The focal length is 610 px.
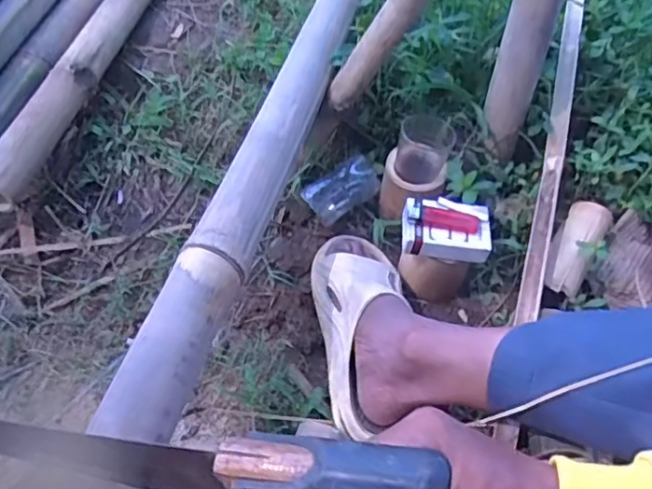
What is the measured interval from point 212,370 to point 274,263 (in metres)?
0.160

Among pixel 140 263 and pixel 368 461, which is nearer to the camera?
pixel 368 461

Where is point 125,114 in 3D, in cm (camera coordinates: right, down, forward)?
(-29.4, -19.1, 90.7)

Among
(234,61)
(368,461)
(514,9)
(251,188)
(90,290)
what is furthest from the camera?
(234,61)

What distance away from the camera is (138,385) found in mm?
469

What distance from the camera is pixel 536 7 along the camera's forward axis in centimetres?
68.2

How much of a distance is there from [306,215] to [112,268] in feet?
0.841

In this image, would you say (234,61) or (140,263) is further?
(234,61)

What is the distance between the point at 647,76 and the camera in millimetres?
840

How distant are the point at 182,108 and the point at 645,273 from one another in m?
0.686

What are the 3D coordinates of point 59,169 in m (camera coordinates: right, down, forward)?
(-0.365, -0.103, 0.853)

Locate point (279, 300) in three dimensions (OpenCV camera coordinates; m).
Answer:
(-0.058, 0.070, 0.763)

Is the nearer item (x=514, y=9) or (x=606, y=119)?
(x=514, y=9)

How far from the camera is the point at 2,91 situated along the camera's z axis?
85.1cm

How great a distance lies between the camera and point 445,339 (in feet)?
1.924

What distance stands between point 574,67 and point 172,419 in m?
0.708

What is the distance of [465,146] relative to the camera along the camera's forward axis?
0.803 metres

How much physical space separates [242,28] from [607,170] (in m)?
0.574

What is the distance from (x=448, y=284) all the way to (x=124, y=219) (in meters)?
0.439

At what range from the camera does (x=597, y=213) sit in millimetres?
771

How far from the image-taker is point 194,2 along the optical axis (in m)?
1.015

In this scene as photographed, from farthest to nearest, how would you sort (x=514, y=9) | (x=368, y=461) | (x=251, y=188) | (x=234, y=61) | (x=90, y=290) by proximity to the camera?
(x=234, y=61) > (x=90, y=290) > (x=514, y=9) > (x=251, y=188) > (x=368, y=461)

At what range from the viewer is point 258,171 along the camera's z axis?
608mm
